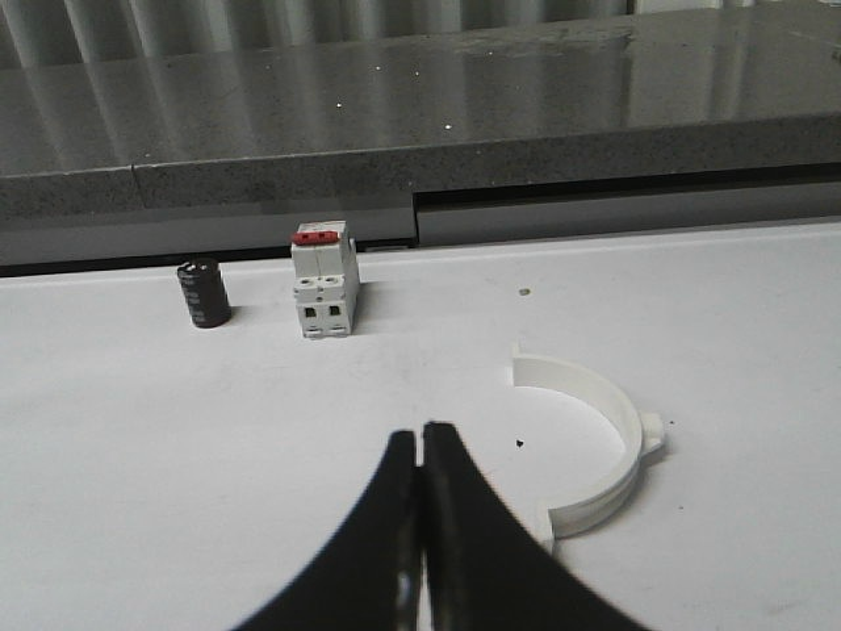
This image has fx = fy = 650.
I need to line up with the breaker @ (325, 279). How far sideways in centimeters? No need to be exact. Return JSON. Count left as positive. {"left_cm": 7}
In the direction the gripper is pointing, how far off is the breaker @ (325, 279) in centimeters? No need to be exact. Return JSON. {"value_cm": 33}
